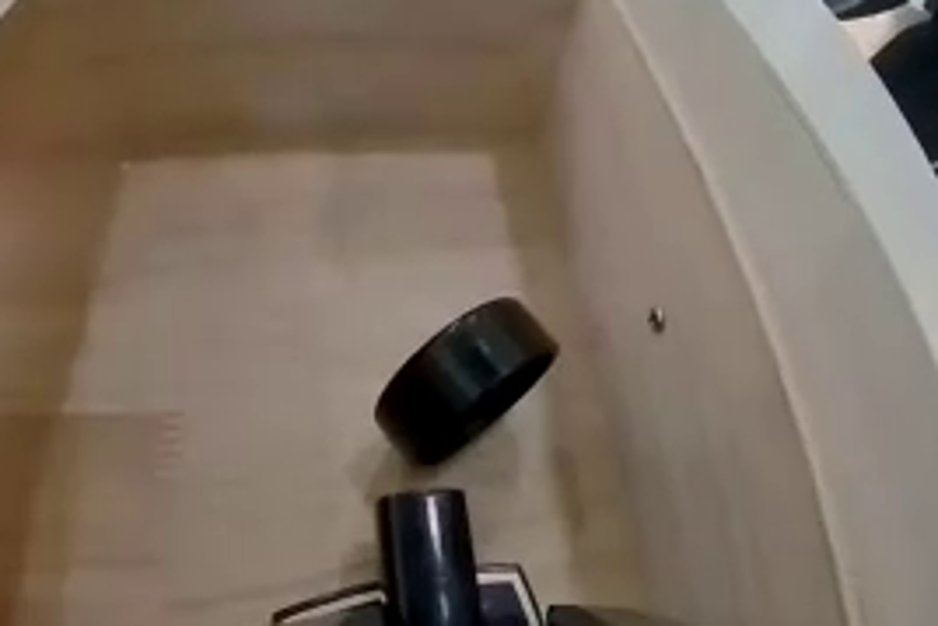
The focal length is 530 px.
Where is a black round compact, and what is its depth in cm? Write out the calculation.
Location: (463, 375)
Edge pixels: (393, 441), (535, 317)
Size in the image = sqrt((535 - 393)^2 + (441 - 317)^2) = 189 px
Actual size ≈ 4.7 cm
Depth = focal length * actual size / size in the image = 530 * 4.7 / 189 = 13.2 cm
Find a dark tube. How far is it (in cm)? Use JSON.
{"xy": [432, 568], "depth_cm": 9.5}
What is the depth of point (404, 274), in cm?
17.2
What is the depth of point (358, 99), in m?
0.175
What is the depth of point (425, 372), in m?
0.122
